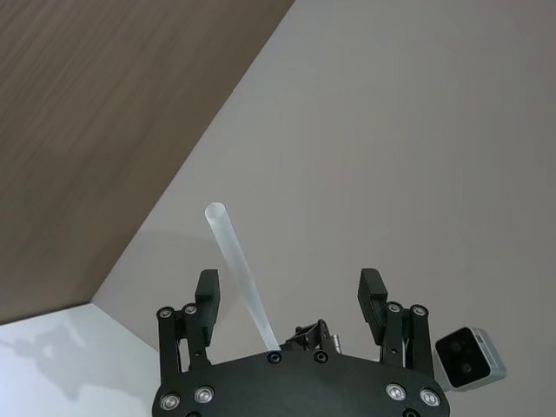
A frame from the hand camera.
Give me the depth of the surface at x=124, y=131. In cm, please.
about 52.5 centimetres
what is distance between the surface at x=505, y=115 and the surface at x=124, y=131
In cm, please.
about 71.4 centimetres
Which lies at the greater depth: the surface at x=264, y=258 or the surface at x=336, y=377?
the surface at x=264, y=258
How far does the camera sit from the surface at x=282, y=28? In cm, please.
about 75.4 centimetres
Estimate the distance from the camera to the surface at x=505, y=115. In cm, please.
about 68.0 centimetres
